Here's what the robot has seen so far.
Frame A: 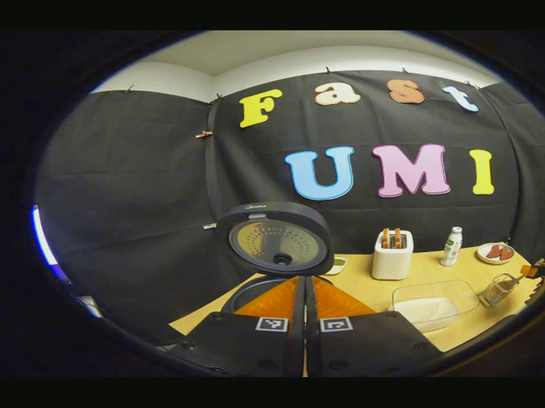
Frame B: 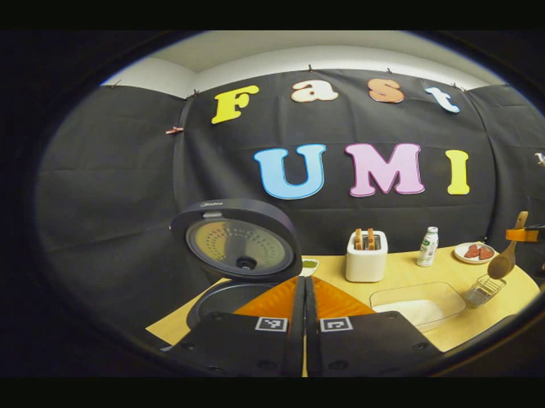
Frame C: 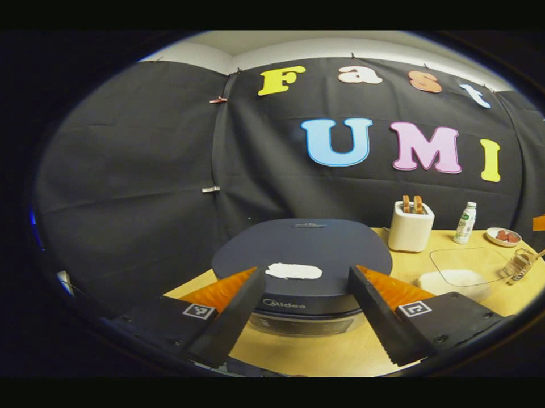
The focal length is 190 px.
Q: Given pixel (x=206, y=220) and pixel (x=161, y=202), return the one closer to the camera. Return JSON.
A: {"estimate": "pixel (x=161, y=202)"}
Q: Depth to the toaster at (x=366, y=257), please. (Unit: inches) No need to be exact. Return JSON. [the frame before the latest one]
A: {"estimate_in": 19}
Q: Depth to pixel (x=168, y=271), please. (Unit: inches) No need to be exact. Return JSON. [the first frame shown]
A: {"estimate_in": 34}
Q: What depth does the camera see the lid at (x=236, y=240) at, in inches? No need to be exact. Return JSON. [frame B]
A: {"estimate_in": 13}
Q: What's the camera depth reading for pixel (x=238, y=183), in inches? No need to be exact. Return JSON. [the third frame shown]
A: {"estimate_in": 41}
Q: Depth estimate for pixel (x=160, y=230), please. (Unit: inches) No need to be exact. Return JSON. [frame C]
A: {"estimate_in": 32}
